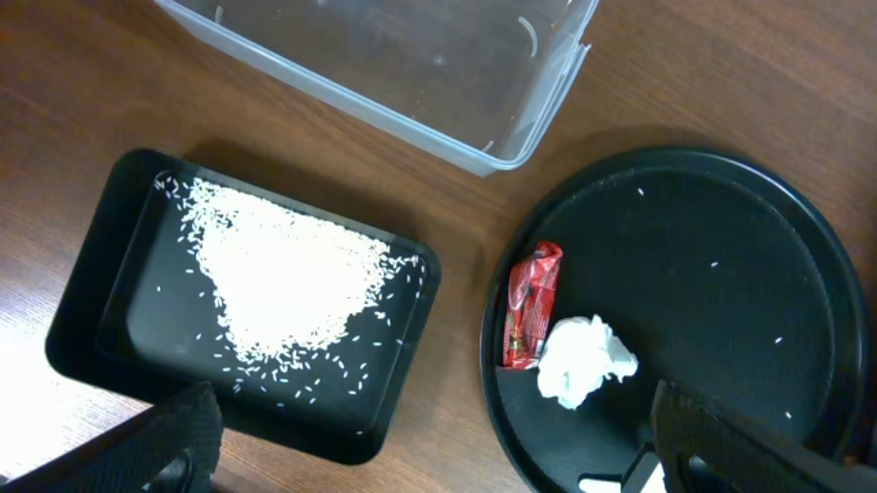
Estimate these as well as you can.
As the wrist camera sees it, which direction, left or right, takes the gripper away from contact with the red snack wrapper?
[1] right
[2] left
2
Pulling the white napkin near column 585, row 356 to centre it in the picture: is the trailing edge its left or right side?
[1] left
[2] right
2
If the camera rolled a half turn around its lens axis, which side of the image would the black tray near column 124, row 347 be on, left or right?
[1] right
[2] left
1
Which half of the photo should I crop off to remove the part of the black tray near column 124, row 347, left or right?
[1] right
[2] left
2
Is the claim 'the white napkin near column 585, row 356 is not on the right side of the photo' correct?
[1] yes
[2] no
2
